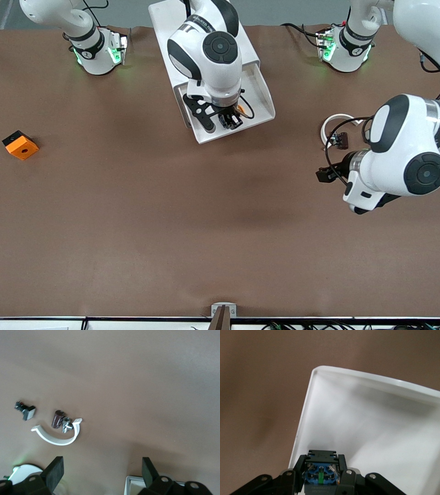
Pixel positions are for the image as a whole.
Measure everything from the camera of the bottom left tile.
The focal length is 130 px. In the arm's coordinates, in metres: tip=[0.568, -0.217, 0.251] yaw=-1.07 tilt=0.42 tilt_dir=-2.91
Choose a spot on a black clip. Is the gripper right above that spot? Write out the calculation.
Black clip: at (25, 409)
Spot straight below the gripper: (117, 393)
Offset right in the picture ≈ -0.301 m
Offset up in the picture ≈ -0.056 m
Picture right, in the arm's axes = (cos(yaw), sin(yaw)) = (cos(-1.07), sin(-1.07)) = (0.480, -0.877)
Picture up, in the arm's axes = (-sin(yaw), cos(yaw)) = (0.877, 0.480)
Move = offset right × picture right + offset up × picture up = -0.301 × (0.480, -0.877) + (-0.056) × (0.877, 0.480) = (-0.194, 0.237) m
New position = tip + move = (0.568, -0.217) + (-0.194, 0.237) = (0.374, 0.020) m
Length of the move = √((-0.194)² + 0.237²) = 0.306 m
Lined up (within 0.02 m)? 0.306 ≥ 0.02, so no
